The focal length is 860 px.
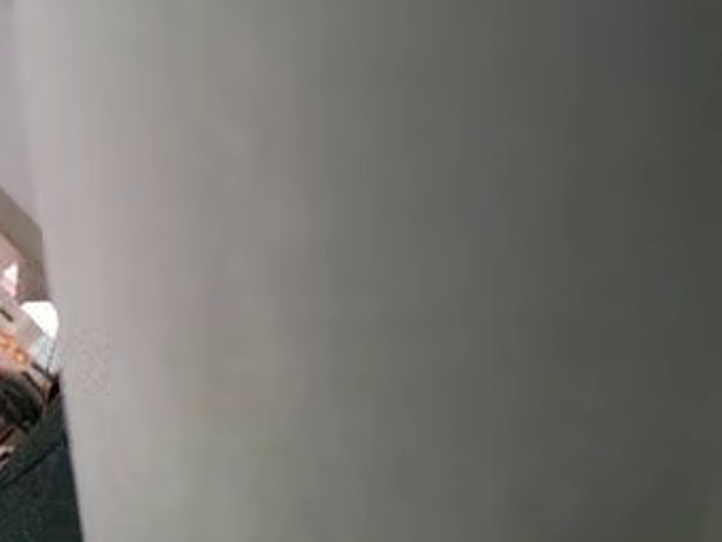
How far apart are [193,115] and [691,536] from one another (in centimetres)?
4.3

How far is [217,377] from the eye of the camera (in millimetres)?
50

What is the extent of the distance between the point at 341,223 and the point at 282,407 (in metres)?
0.01

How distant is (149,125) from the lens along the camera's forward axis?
0.05 m

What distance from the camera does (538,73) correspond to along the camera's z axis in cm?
4.1

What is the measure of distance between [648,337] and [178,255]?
1.03 inches

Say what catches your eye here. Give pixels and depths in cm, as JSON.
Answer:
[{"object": "leg", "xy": [458, 246], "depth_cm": 4.5}]

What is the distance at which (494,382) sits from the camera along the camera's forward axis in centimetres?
4.9

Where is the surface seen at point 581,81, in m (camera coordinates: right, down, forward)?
(0.010, -0.009, 0.041)

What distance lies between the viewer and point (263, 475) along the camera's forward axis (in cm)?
5.2

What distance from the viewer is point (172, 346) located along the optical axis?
1.98 inches

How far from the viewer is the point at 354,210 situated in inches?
1.73

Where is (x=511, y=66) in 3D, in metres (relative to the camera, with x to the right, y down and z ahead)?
(0.007, -0.010, 0.041)

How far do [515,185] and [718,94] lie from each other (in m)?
0.01

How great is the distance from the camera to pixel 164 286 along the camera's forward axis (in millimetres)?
49
